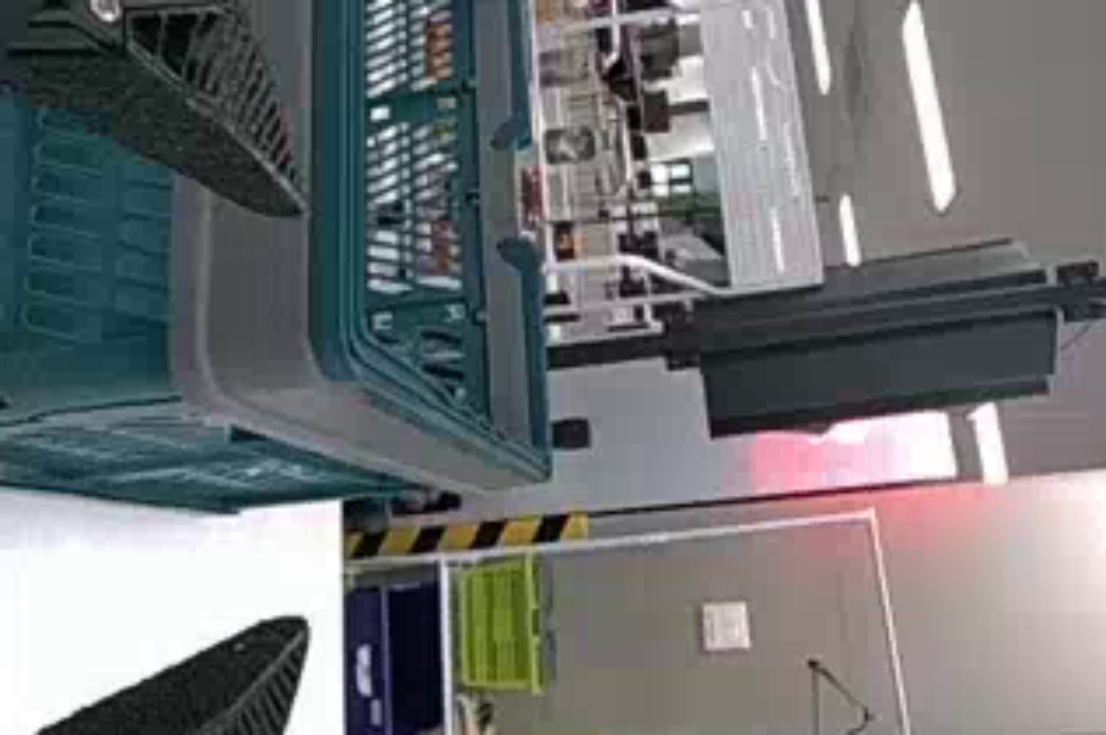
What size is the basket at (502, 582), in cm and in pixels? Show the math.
True size ≈ 29.8 cm
Edges: (500, 565), (500, 687)
Size in the image = 687 - 565 = 122 px
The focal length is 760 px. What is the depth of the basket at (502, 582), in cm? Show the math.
Depth = focal length * true size / size in the image = 760 * 29.8 / 122 = 185.6 cm
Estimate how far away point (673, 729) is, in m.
2.110
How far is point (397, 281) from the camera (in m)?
0.577
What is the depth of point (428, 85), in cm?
59.8
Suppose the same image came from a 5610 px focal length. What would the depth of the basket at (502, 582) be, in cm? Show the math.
Depth = focal length * true size / size in the image = 5610 * 29.8 / 122 = 1370.3 cm
